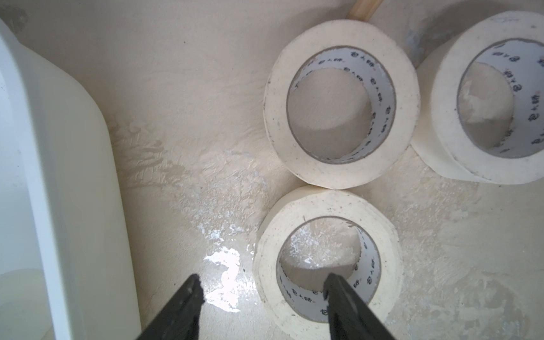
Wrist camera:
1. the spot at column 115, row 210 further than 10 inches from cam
No
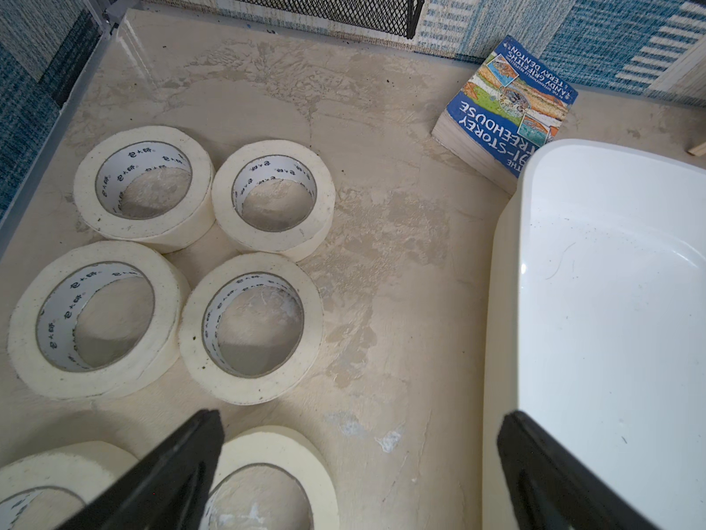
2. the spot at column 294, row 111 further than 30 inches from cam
No
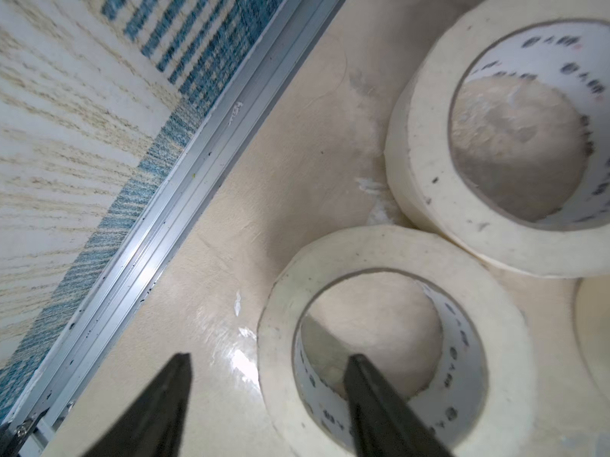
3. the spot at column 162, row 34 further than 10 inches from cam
No
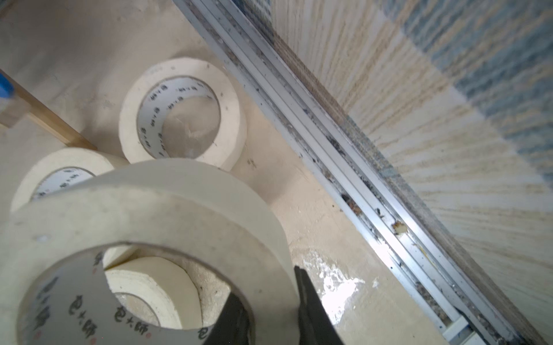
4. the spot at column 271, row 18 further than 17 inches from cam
No
